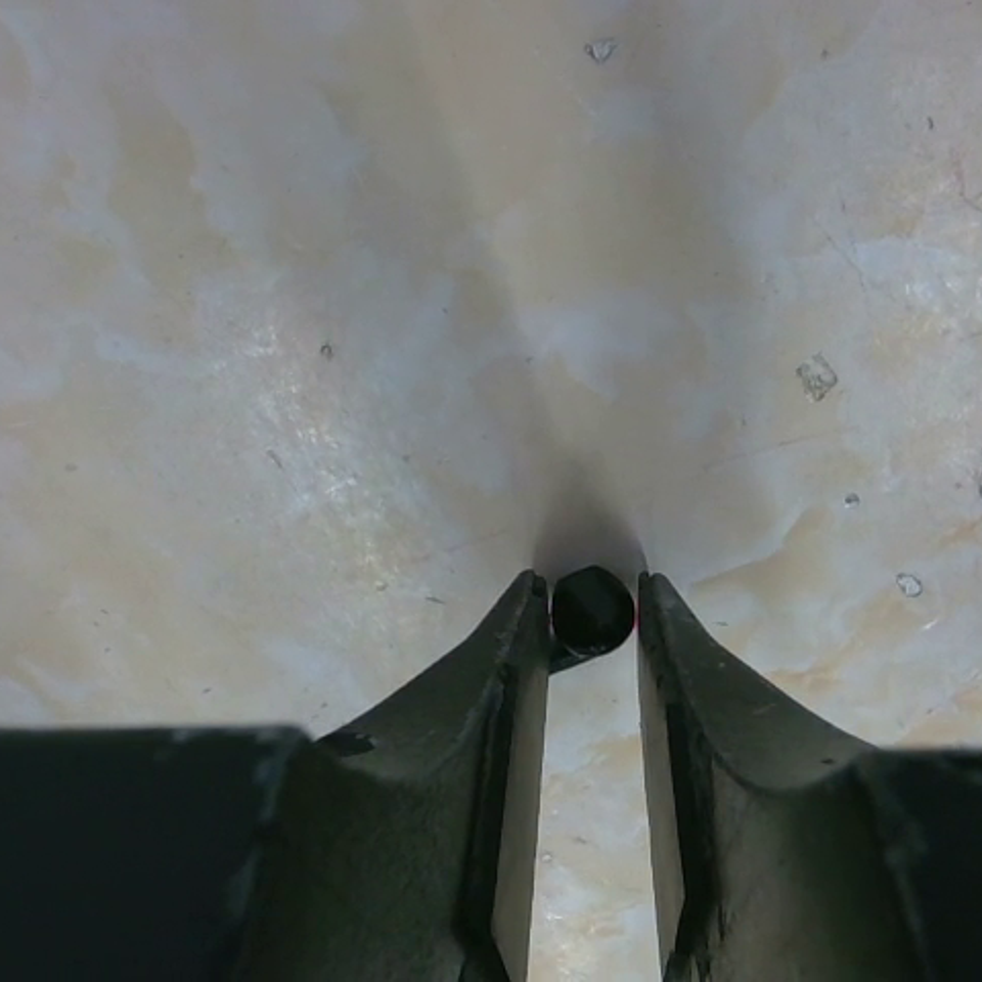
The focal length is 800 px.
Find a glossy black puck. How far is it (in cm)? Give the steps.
Pixel: (590, 602)
Endpoints: (592, 656), (595, 566)
Size in pixels = √((595 - 592)² + (656 - 566)²) = 90 px
Physical size ≈ 1.7 cm
Distance from the camera = focal length × physical size / size in pixels = 800 × 1.7 / 90 = 15.1 cm
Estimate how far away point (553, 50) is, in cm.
11.5
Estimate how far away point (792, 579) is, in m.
0.15
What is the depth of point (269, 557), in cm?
15.1
